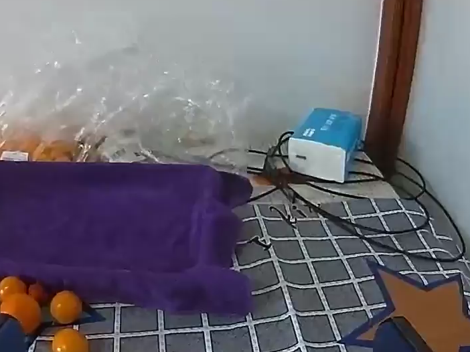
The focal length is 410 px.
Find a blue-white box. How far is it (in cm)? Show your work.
Position in the image: (323, 146)
Opposite edges: (292, 132), (355, 151)
Span in the image = sqrt((355 - 292)^2 + (151 - 132)^2) = 66 px
Physical span ≈ 9.7 cm
Distance from the camera = focal length * physical span / span in the image = 410 * 9.7 / 66 = 60.3 cm
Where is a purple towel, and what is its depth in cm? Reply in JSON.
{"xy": [140, 234], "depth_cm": 49.0}
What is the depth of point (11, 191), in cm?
54.9
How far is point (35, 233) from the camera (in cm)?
48.9
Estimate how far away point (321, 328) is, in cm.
36.9
